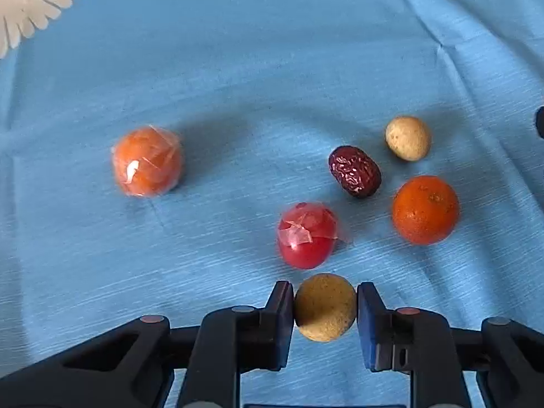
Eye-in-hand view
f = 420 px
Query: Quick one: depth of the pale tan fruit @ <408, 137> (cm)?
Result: About 22.9 cm from the camera.
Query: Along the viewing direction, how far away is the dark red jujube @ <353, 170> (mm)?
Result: 219 mm.
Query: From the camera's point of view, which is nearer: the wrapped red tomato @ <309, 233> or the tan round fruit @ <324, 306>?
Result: The tan round fruit is in front.
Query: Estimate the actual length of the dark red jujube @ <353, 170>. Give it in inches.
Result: It's about 1.2 in long.
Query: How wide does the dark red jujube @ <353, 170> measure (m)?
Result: It measures about 0.022 m.
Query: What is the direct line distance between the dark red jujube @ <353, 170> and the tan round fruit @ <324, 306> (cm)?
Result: Approximately 9.7 cm.
